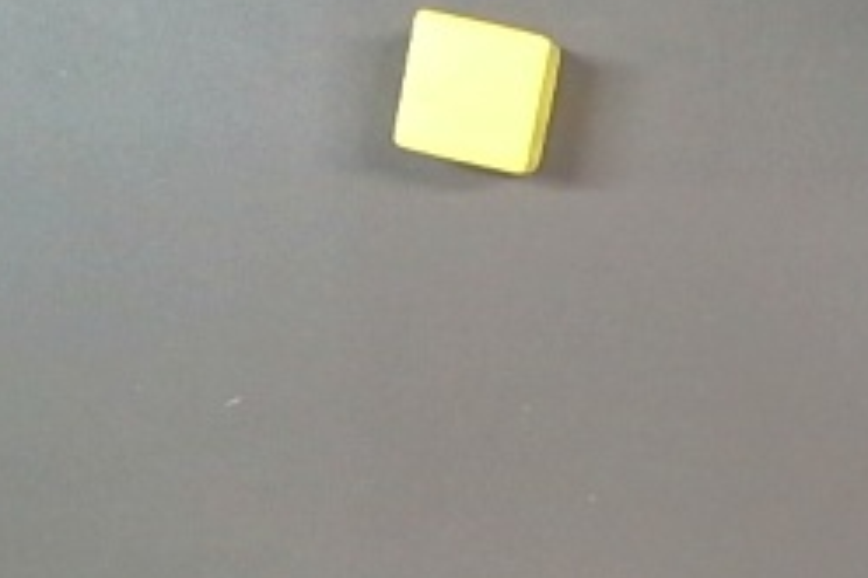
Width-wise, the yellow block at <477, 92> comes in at 5.6 cm.
